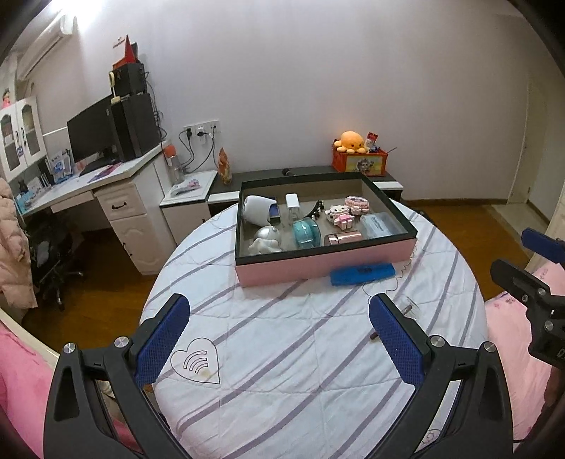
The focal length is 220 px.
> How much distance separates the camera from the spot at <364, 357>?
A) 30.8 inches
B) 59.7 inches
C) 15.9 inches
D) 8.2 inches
D
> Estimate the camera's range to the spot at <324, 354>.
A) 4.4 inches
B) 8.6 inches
B
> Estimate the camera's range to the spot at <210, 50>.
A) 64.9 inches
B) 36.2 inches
B
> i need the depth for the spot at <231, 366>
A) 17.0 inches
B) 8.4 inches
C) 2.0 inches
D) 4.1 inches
B
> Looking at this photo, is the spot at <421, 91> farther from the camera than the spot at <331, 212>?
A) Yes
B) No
A
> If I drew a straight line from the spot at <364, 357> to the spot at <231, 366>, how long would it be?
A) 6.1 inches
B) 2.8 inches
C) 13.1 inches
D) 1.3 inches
A
